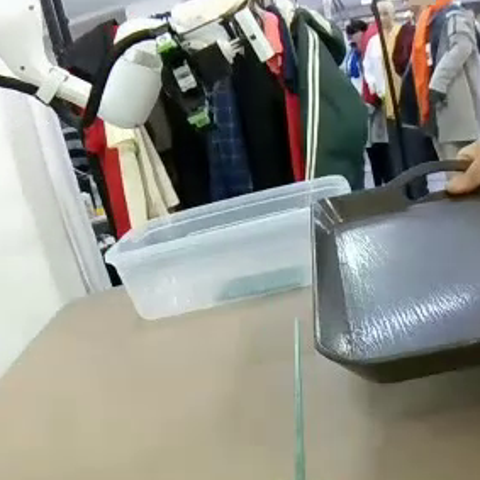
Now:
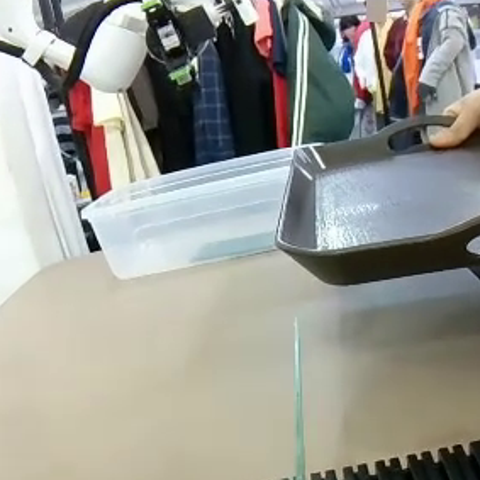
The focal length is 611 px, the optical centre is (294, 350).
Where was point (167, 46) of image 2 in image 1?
[183, 87]
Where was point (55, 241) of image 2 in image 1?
[73, 265]
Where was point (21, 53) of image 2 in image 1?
[34, 90]
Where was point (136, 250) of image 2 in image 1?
[160, 287]
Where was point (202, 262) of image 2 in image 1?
[228, 301]
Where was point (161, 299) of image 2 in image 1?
[189, 345]
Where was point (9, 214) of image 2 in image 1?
[26, 238]
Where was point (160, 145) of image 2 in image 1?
[174, 163]
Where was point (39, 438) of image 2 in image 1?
out of view
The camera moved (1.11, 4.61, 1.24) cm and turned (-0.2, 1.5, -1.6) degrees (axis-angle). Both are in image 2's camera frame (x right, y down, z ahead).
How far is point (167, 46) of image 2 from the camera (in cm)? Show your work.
Same point in image 1: (183, 87)
Lens distortion: too large to triangulate
Estimated depth ≈ 70.0 cm
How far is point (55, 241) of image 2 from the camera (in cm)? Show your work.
Same point in image 1: (73, 265)
Lens distortion: too large to triangulate
Estimated depth ≈ 200.4 cm
